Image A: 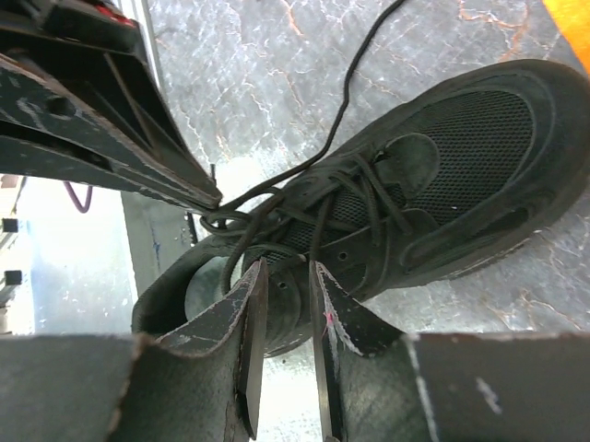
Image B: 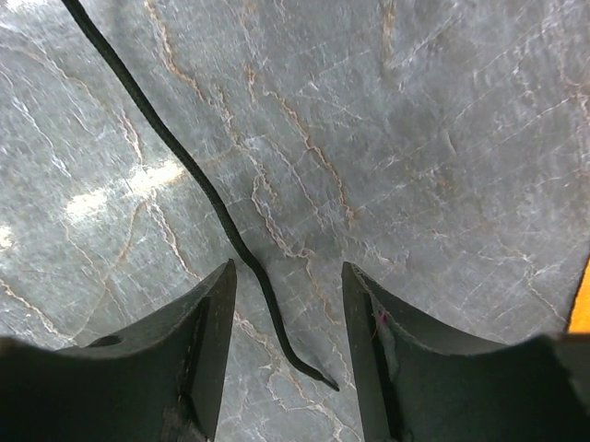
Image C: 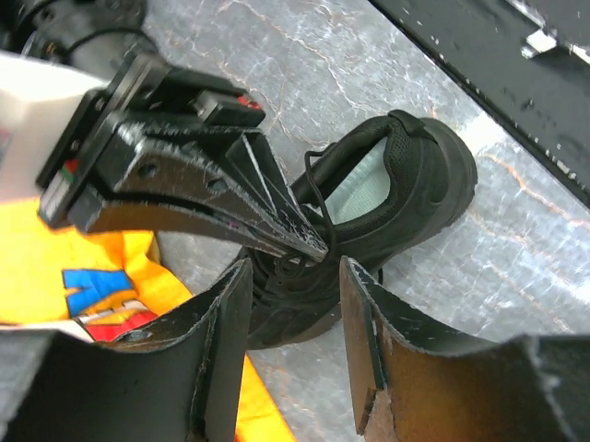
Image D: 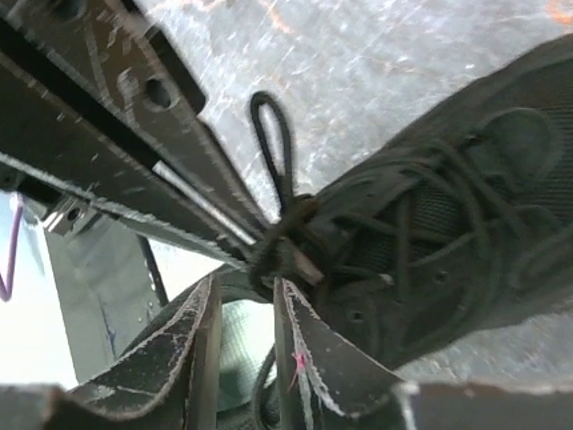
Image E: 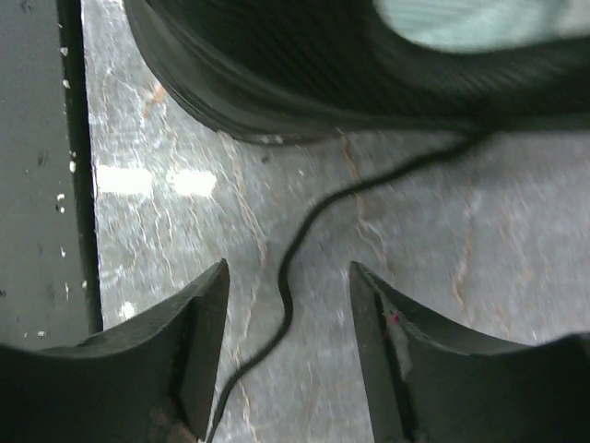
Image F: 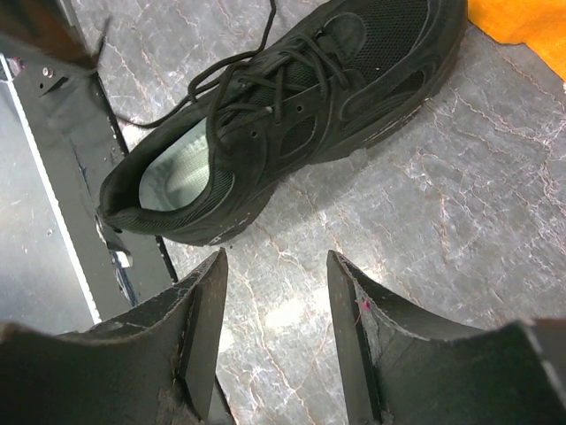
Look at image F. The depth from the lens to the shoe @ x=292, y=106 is 20 cm.
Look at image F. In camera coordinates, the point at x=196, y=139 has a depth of 24 cm.
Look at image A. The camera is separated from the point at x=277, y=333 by 19 cm.
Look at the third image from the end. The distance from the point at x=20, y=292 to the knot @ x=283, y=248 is 44 cm.
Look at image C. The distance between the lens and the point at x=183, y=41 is 46 cm.
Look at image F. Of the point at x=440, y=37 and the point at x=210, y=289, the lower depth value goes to the point at x=210, y=289.
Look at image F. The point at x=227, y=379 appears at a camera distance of 33 cm.
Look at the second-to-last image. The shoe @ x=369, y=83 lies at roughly 6 cm from the camera.
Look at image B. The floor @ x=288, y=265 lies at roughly 16 cm from the camera.
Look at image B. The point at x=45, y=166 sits 13 cm from the camera.
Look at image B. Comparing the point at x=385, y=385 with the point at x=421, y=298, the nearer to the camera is the point at x=385, y=385.
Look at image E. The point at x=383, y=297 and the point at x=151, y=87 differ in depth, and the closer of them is the point at x=383, y=297.
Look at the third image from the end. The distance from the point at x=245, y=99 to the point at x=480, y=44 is 16 cm.
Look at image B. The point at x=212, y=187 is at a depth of 14 cm.
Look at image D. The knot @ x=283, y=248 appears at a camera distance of 16 cm.
